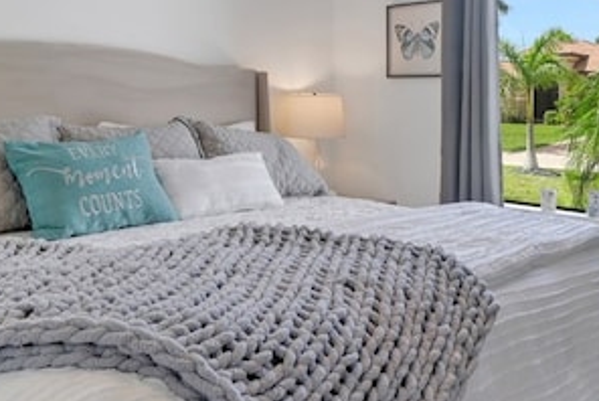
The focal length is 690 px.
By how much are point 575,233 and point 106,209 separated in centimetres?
145

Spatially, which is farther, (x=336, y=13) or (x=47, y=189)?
(x=336, y=13)

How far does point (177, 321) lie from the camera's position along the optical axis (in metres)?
1.18

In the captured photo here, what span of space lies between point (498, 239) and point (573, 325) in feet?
0.96

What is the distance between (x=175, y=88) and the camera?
10.7ft

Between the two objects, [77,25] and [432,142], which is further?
[432,142]

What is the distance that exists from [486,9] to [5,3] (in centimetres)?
210

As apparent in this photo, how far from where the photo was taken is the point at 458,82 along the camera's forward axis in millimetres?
3309

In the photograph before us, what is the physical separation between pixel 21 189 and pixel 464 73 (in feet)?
6.70

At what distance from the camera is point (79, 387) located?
3.41 feet

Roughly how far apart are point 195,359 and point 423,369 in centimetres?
50

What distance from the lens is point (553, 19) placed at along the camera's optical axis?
3239 mm

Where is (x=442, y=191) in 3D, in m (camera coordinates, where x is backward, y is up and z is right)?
(-3.42, 0.05, 0.73)

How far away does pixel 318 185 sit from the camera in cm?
312

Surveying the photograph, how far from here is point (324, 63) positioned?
4031 mm

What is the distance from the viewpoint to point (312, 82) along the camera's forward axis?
13.1ft

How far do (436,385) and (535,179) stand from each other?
2288 mm

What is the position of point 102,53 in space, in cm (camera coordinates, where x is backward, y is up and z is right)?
(-302, 64, -85)

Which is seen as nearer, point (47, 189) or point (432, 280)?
point (432, 280)

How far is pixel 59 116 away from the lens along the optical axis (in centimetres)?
290

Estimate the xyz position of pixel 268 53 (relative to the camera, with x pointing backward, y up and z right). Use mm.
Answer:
(-3747, 812, -167)

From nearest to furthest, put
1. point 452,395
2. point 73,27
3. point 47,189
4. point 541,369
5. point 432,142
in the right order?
point 452,395, point 541,369, point 47,189, point 73,27, point 432,142

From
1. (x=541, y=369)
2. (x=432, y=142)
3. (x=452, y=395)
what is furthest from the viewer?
(x=432, y=142)
